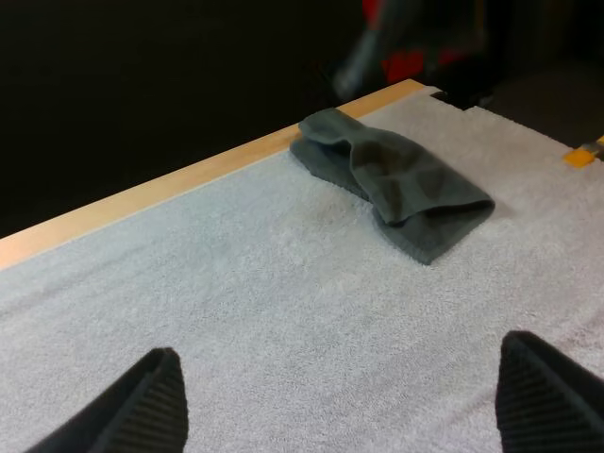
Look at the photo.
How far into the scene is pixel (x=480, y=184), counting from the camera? Estimated at 25.1in.
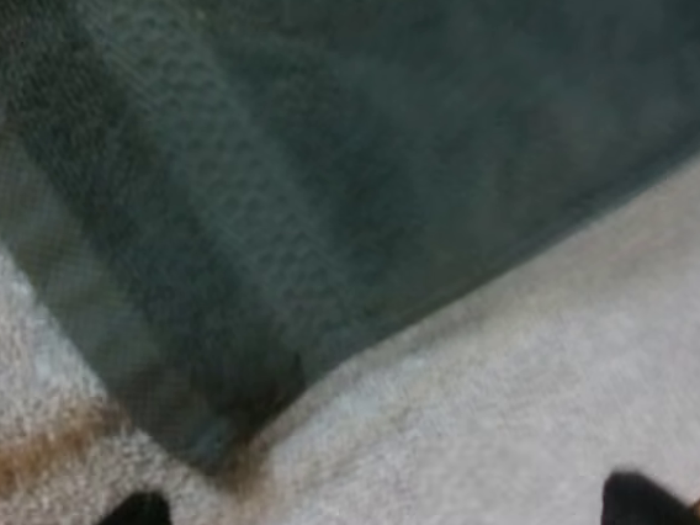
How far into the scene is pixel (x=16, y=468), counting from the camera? Estimated at 8.1in.
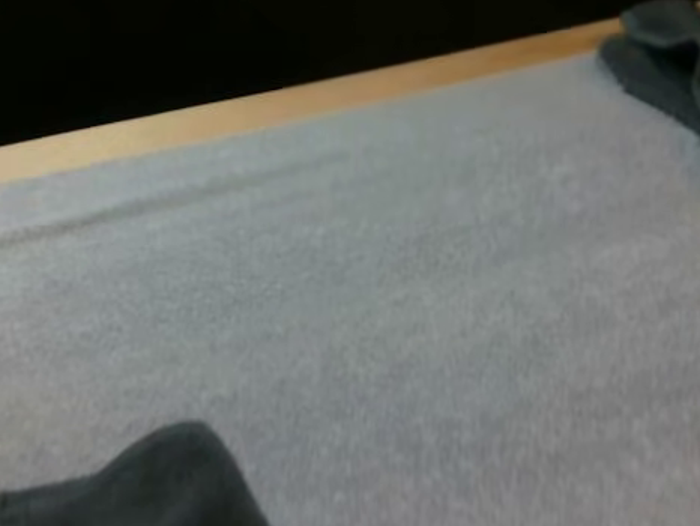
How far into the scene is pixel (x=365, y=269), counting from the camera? Estimated at 21.9in.
